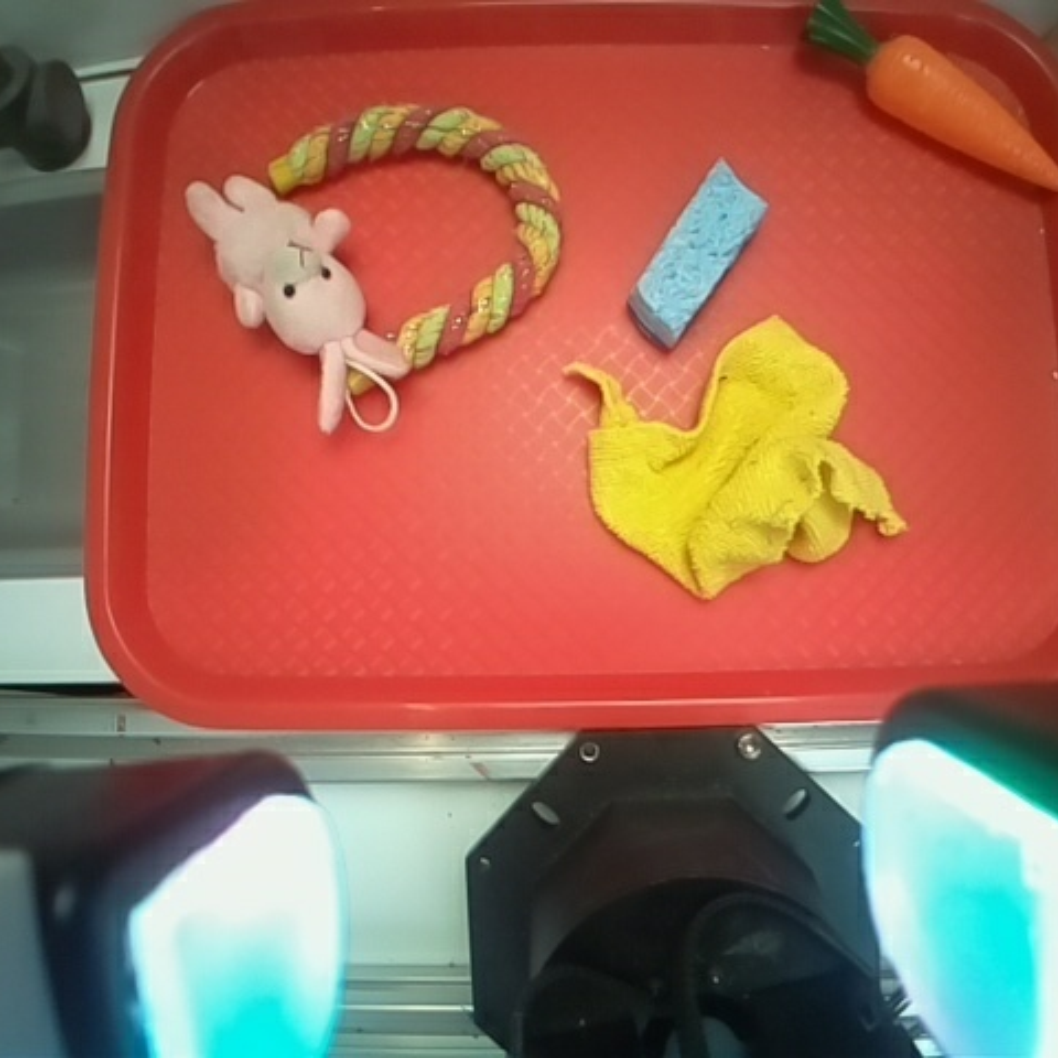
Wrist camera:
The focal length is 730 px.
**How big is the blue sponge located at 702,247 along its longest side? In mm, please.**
68 mm

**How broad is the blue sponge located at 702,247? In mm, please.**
26 mm

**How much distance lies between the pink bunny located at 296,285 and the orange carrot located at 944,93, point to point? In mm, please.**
261 mm

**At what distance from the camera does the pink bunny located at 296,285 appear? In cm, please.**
24.5 cm

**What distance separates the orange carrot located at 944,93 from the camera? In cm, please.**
27.9 cm

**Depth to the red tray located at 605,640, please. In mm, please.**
279 mm

